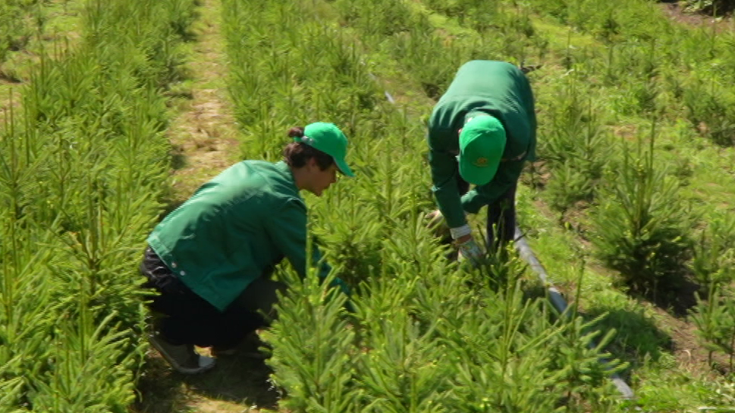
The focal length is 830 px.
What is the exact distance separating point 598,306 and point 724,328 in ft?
2.43

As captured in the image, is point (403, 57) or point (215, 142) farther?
point (403, 57)

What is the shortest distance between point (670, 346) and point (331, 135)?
2.08 metres

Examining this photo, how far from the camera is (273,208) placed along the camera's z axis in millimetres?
3804

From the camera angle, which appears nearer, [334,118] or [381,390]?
[381,390]

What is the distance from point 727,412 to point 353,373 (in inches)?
65.9

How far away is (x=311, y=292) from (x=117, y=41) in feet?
19.6

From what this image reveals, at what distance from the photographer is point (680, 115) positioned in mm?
7893

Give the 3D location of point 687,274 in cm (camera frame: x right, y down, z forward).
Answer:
(190, 41, 505)

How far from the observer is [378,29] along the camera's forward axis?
1130cm

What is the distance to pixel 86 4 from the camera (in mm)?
11032

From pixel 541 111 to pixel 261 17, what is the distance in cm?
460

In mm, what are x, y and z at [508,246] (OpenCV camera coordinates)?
(640, 182, 3818)

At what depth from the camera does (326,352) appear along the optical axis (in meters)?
3.43

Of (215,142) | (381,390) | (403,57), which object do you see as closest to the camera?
(381,390)

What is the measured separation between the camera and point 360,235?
4467 millimetres

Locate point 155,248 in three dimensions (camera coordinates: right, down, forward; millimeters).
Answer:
(-1002, 200, 3901)

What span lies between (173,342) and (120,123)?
2.93 meters

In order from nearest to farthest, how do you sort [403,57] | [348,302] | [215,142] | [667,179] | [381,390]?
[381,390] → [348,302] → [667,179] → [215,142] → [403,57]

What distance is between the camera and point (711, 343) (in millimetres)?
4158

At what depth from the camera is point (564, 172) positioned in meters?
5.83

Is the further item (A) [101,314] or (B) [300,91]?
(B) [300,91]

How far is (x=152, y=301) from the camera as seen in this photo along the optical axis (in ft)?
12.7
